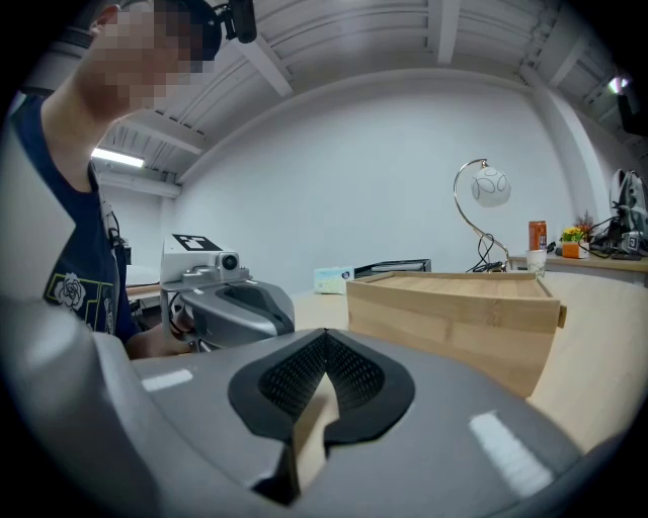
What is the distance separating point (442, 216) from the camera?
1.971ft

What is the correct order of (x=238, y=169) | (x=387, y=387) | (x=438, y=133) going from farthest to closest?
(x=238, y=169), (x=438, y=133), (x=387, y=387)

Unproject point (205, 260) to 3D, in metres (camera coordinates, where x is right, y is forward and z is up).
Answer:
(-0.128, 0.138, -0.006)

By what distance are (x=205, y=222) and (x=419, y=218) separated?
1529 millimetres

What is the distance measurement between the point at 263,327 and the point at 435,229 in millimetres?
785

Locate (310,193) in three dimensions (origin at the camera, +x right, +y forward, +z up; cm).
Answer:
(-8.0, 79.0, 33.2)

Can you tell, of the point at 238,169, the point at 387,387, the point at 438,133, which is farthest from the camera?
the point at 238,169

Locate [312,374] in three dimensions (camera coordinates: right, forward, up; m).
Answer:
(-0.008, 0.083, -0.077)

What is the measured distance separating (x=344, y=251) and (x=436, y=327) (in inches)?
25.14

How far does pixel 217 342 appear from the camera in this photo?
0.087 m

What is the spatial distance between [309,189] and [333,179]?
0.465 ft

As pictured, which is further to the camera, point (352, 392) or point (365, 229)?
point (365, 229)

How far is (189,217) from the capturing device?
3.849 ft

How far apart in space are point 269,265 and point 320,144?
30.34 inches

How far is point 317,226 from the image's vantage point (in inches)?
31.02

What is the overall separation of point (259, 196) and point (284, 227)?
0.924ft

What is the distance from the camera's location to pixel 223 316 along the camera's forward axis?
0.082m

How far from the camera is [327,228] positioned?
0.772 metres

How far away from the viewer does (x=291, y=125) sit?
0.810 m

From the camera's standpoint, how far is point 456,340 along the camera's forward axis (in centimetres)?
10.1

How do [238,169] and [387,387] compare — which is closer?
[387,387]

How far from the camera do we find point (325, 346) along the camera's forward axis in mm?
98

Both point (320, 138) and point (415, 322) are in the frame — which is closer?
point (415, 322)
